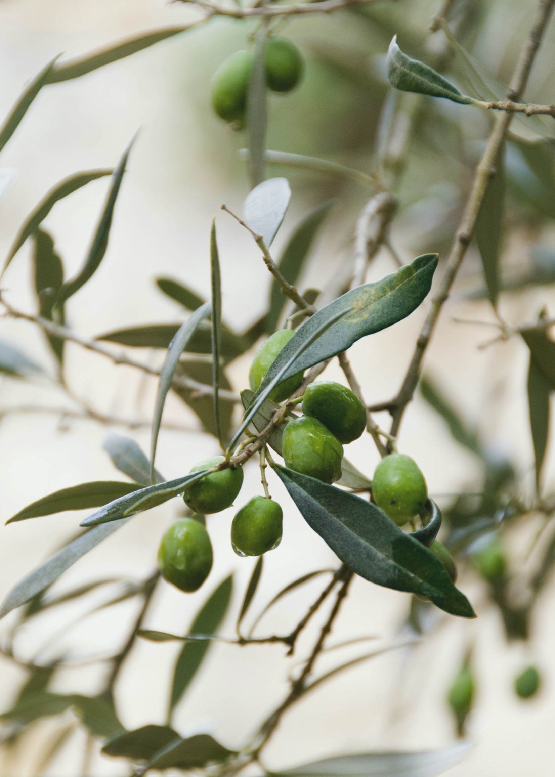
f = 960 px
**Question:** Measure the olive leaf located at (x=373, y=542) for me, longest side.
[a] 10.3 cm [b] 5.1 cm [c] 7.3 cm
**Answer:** b

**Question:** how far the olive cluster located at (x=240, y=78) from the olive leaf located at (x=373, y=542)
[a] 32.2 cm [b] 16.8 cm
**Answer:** b

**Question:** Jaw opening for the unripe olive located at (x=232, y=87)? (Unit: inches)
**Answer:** 0.5 in

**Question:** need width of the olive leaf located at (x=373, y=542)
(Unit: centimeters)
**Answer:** 1.3 cm

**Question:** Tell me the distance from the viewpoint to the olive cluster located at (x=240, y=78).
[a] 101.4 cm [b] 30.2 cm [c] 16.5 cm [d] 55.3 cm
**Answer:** b

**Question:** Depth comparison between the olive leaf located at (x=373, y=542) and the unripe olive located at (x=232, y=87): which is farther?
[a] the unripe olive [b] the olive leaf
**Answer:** a

